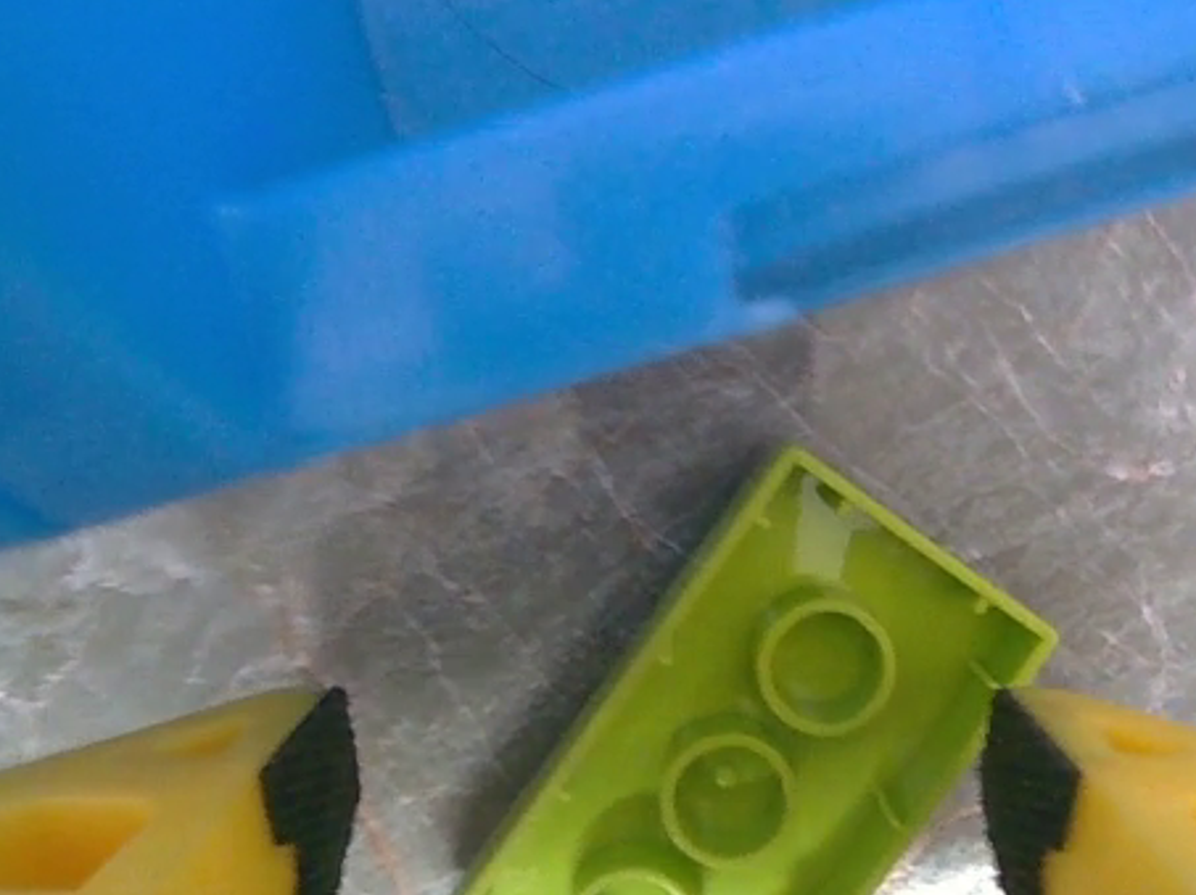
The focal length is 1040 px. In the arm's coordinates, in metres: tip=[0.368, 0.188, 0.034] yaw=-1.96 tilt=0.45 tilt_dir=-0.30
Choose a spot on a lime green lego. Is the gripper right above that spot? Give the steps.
Lime green lego: pixel (761, 780)
Where the gripper would land: (673, 701)
Error right in the image ≈ 0.009 m
Error up in the image ≈ -0.008 m
Image right, in the arm's axes = (cos(yaw), sin(yaw)) = (cos(-1.96), sin(-1.96)) = (-0.379, -0.925)
Image up, in the arm's axes = (-sin(yaw), cos(yaw)) = (0.925, -0.379)
Move = error right · image right + error up · image up = 0.009 · (-0.379, -0.925) + (-0.008) · (0.925, -0.379) = (-0.011, -0.005) m
Goal = tip + move = (0.368, 0.188) + (-0.011, -0.005) = (0.357, 0.183) m
Length of the move = √((-0.011)² + (-0.005)²) = 0.012 m
Lined up (within 0.02 m)? 0.012 < 0.02, so yes
